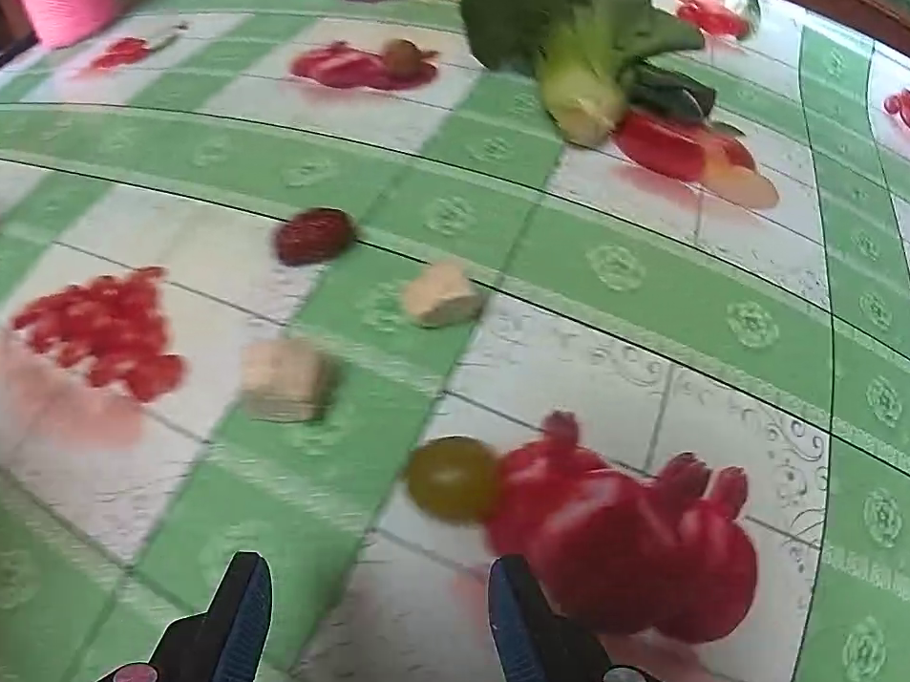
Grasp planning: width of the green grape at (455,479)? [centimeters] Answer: about 2.7 cm
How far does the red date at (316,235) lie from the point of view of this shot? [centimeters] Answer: about 20.0 cm
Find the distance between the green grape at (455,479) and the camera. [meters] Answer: about 0.158 m
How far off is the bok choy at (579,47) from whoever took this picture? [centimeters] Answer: about 21.9 cm
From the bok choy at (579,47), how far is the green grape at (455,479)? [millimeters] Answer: about 209 mm
